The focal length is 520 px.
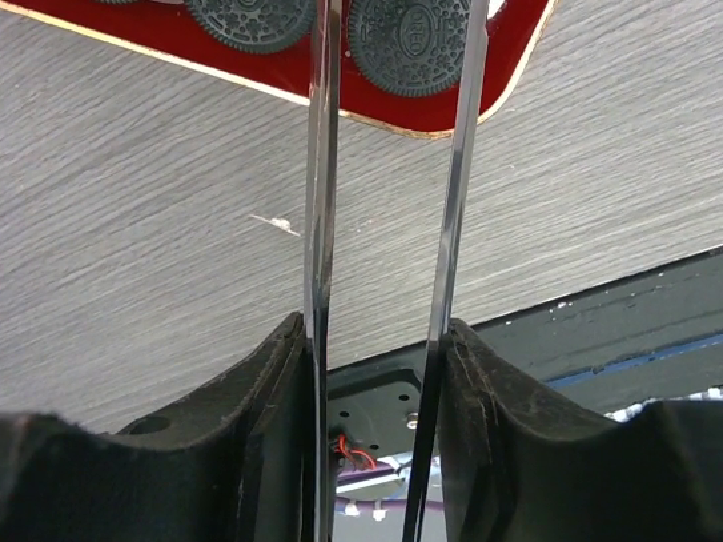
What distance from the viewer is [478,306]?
268mm

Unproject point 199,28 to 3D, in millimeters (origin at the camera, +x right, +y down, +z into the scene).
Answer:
(-54, -82, 176)

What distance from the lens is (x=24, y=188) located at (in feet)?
0.772

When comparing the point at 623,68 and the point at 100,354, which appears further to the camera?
the point at 100,354

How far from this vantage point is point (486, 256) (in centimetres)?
24.6

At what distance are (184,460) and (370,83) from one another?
16.1cm

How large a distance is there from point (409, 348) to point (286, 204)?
111 millimetres

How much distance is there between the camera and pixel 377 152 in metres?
0.213

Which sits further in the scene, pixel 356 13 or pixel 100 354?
pixel 100 354

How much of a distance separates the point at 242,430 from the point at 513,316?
0.223m

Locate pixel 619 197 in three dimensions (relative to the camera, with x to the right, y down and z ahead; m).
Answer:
(0.112, -0.032, 0.220)

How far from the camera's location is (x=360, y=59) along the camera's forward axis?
17.3 centimetres

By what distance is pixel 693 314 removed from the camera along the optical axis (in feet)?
0.862

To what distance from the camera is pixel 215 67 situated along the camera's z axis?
175mm

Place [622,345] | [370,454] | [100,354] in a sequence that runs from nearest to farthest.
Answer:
[622,345], [100,354], [370,454]

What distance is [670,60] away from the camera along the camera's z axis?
0.181m

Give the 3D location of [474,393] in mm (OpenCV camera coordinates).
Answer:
(19, 20, 87)

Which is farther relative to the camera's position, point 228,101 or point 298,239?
point 298,239

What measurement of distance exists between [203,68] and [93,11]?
39 millimetres

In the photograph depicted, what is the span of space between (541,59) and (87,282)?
237 millimetres

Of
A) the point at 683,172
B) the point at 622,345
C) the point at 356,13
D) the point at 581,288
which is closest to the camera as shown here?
the point at 356,13

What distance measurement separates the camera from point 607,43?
17.9 centimetres

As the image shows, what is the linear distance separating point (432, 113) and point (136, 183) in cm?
13.2
